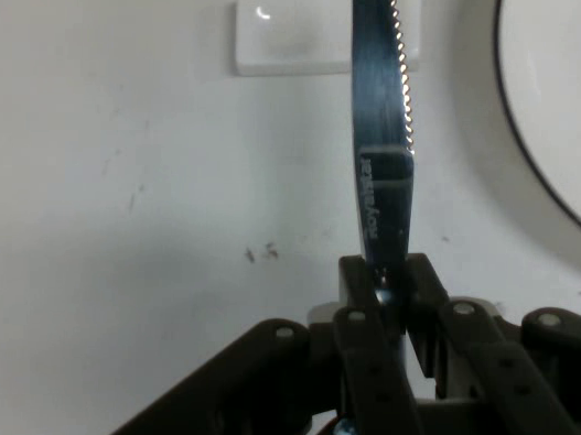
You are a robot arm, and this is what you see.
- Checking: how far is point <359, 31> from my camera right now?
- The camera is 17.1 cm from point <359, 31>.
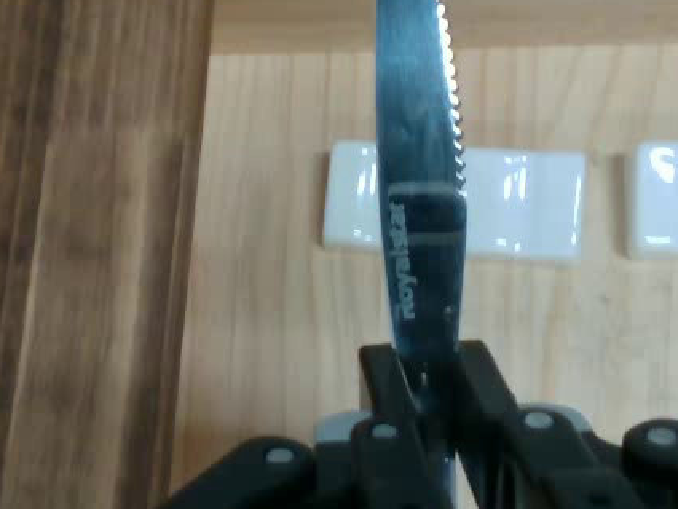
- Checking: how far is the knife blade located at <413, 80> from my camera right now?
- The camera is 17.5 cm from the knife blade located at <413, 80>.
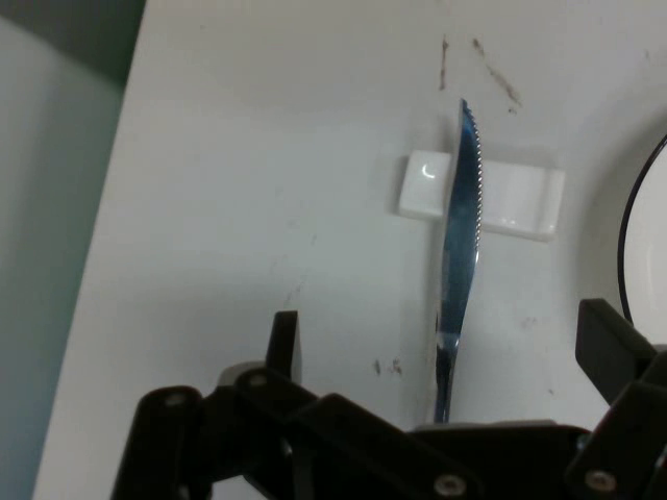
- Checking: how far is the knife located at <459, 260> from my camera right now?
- The camera is 30.0 cm from the knife located at <459, 260>.
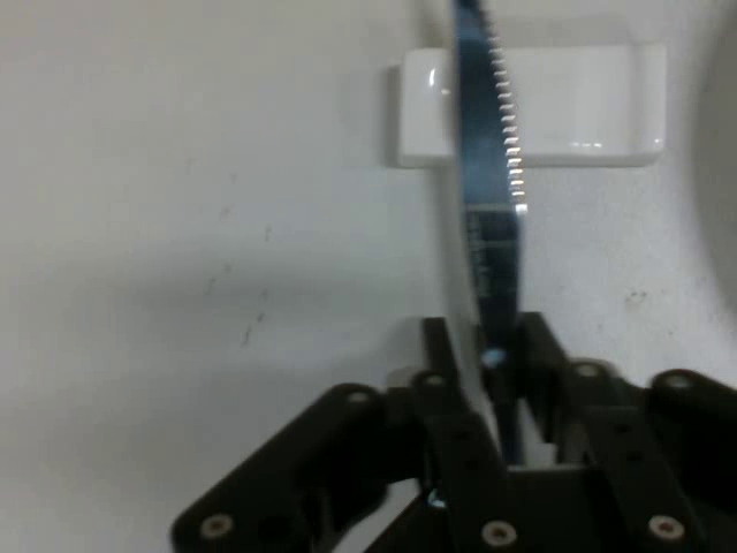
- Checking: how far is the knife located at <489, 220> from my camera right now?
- The camera is 18.3 cm from the knife located at <489, 220>.
